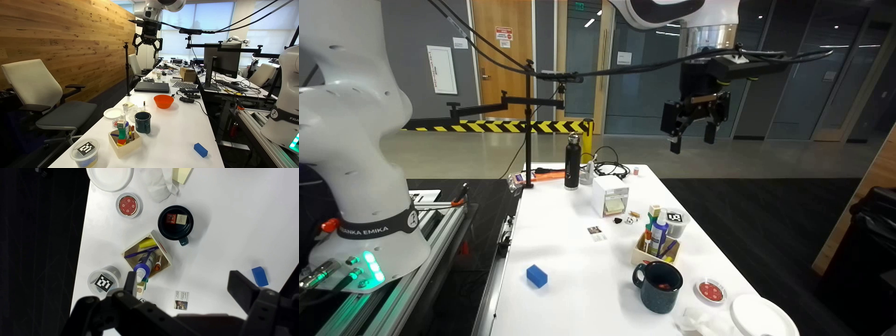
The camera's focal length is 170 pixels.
[INFO] more distant: point column 6, row 314 or point column 219, row 197: point column 6, row 314
[INFO] depth at the box at column 167, row 258: 57.1 centimeters
[INFO] farthest of point column 220, row 218 and point column 52, row 217: point column 52, row 217
[INFO] Euclidean distance point column 219, row 197 to the box at column 167, row 258: 25.2 centimeters
[INFO] foreground pick, point column 35, row 234 vs point column 254, row 329: point column 254, row 329
[INFO] real distance point column 209, row 216 to point column 6, row 314: 239.5 centimeters
[INFO] measured depth of point column 209, row 216: 56.2 centimeters
[INFO] point-to-point distance point column 52, row 217–point column 254, row 329: 169.2 centimeters
